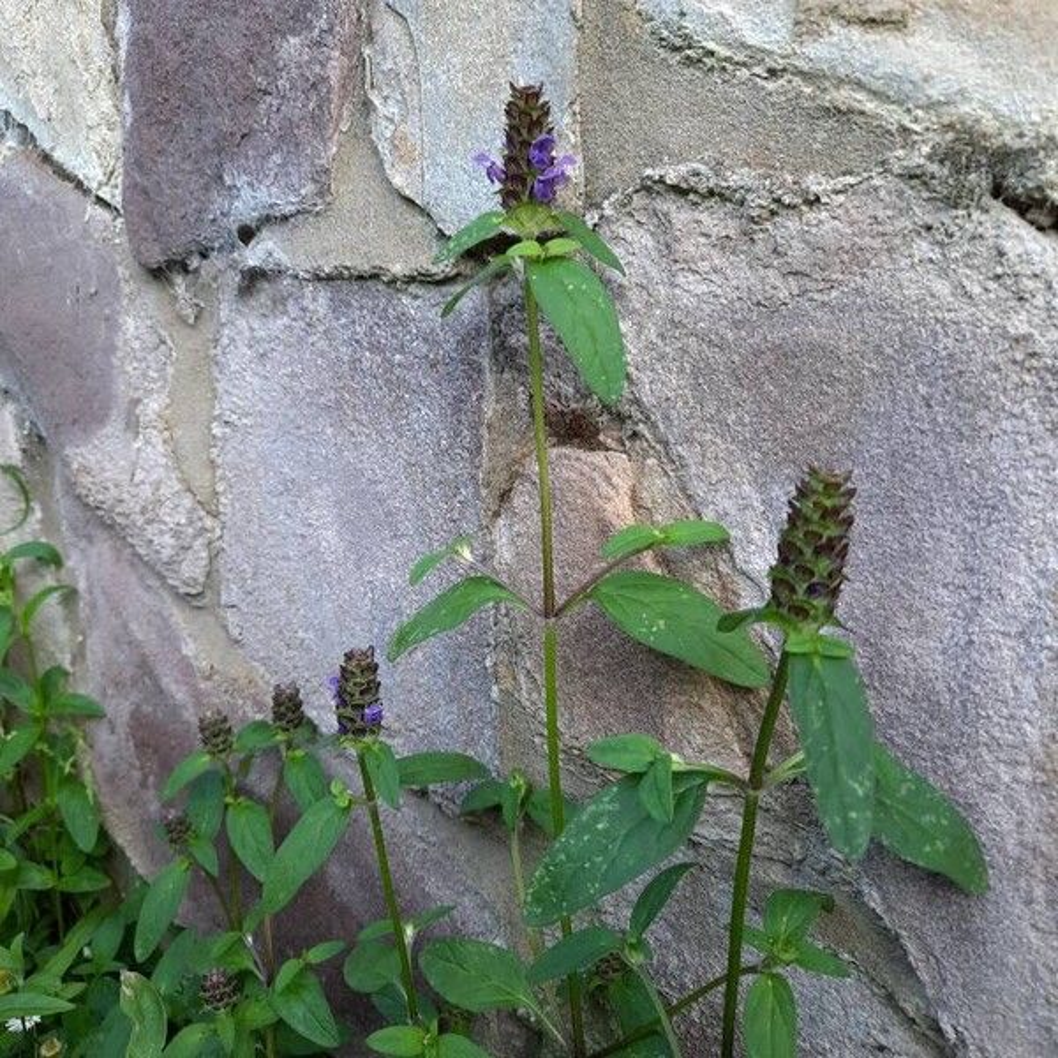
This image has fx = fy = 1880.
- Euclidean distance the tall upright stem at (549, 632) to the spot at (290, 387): 5 in
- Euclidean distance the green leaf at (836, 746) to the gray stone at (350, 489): 8 in
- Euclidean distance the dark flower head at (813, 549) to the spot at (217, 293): 10 in
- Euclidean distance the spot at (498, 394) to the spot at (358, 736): 4 in
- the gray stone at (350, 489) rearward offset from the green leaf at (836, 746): 6 in
